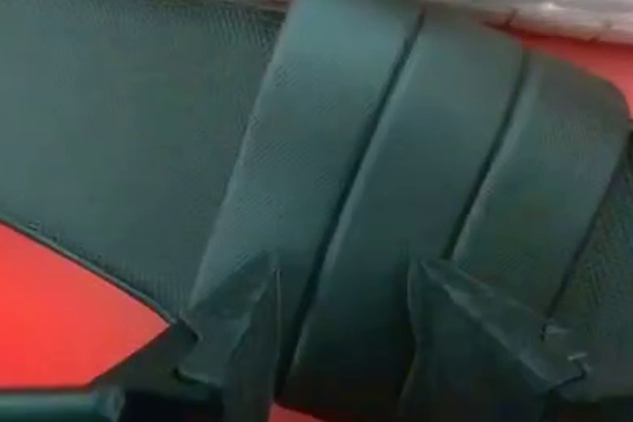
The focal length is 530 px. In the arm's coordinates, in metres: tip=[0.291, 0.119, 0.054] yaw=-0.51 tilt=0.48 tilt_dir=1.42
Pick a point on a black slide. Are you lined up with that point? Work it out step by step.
Black slide: at (252, 190)
Spot straight below the gripper: (339, 270)
Gap right in the image: about -0.017 m
Gap up in the image: about 0.016 m
Image right, in the arm's axes = (cos(yaw), sin(yaw)) = (cos(-0.51), sin(-0.51)) = (0.873, -0.488)
Image up, in the arm's axes = (-sin(yaw), cos(yaw)) = (0.488, 0.873)
Move = gap right * image right + gap up * image up = -0.017 * (0.873, -0.488) + 0.016 * (0.488, 0.873) = (-0.007, 0.022) m
New position = tip + move = (0.291, 0.119) + (-0.007, 0.022) = (0.284, 0.141) m
Distance to move = sqrt((-0.007)^2 + 0.022^2) = 0.023 m
Lined up (within 0.02 m)? 0.023 >= 0.02, so no
